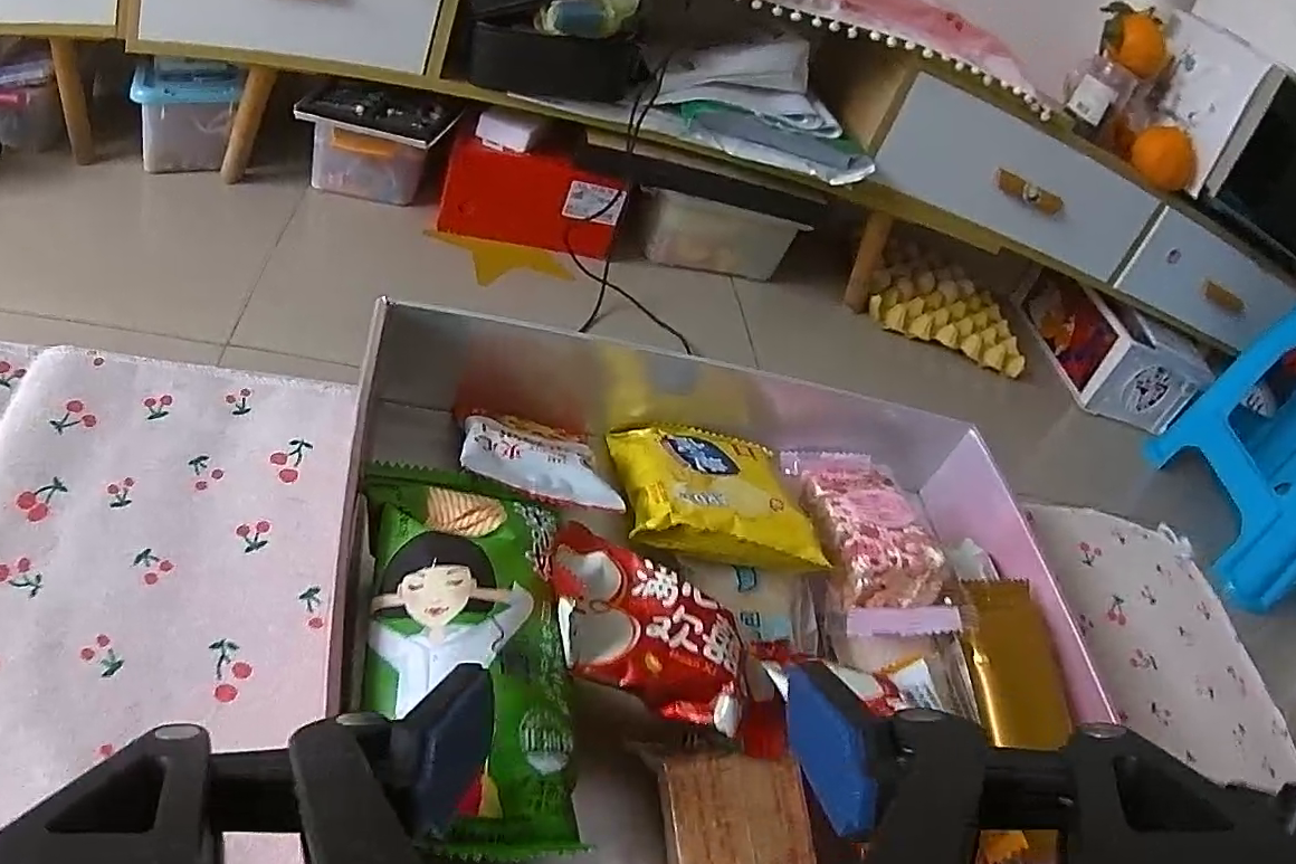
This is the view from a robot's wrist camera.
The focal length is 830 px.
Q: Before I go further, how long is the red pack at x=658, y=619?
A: 5.4 centimetres.
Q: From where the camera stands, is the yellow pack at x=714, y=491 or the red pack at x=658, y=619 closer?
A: The red pack.
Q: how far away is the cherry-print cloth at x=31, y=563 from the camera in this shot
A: 19.4 centimetres.
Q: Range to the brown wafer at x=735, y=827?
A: 18.7 centimetres.
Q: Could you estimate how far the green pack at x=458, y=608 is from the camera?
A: 18.4 centimetres.
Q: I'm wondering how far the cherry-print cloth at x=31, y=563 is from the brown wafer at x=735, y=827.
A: 20.8 centimetres.
